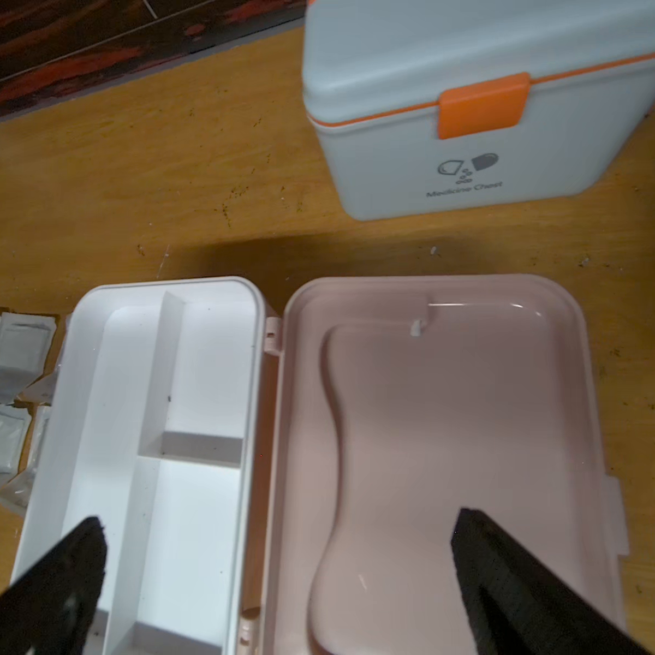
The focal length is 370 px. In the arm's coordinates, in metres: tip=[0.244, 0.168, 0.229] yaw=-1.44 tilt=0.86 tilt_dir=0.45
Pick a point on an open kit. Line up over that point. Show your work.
Open kit: at (176, 289)
Spot straight below the gripper: (351, 496)
Offset right in the picture ≈ -0.106 m
Offset up in the picture ≈ 0.120 m
Picture right, in the arm's axes = (cos(yaw), sin(yaw)) = (cos(-1.44), sin(-1.44)) = (0.130, -0.991)
Picture up, in the arm's axes = (-sin(yaw), cos(yaw)) = (0.991, 0.130)
Move = offset right * picture right + offset up * picture up = -0.106 * (0.130, -0.991) + 0.120 * (0.991, 0.130) = (0.105, 0.121) m
Target = tip + move = (0.244, 0.168) + (0.105, 0.121) = (0.349, 0.289) m
Distance to move = sqrt(0.105^2 + 0.121^2) = 0.160 m
Lined up to begin with (within 0.02 m)? 0.160 >= 0.02, so no
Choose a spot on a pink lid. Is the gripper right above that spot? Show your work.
Pink lid: at (453, 426)
Spot straight below the gripper: (351, 496)
Offset right in the picture ≈ 0.058 m
Offset up in the picture ≈ 0.036 m
Picture right, in the arm's axes = (cos(yaw), sin(yaw)) = (cos(-1.44), sin(-1.44)) = (0.130, -0.991)
Picture up, in the arm's axes = (-sin(yaw), cos(yaw)) = (0.991, 0.130)
Move = offset right * picture right + offset up * picture up = 0.058 * (0.130, -0.991) + 0.036 * (0.991, 0.130) = (0.043, -0.053) m
Target = tip + move = (0.244, 0.168) + (0.043, -0.053) = (0.287, 0.115) m
Distance to move = sqrt(0.043^2 + (-0.053)^2) = 0.068 m
Lined up (within 0.02 m)? 0.068 >= 0.02, so no
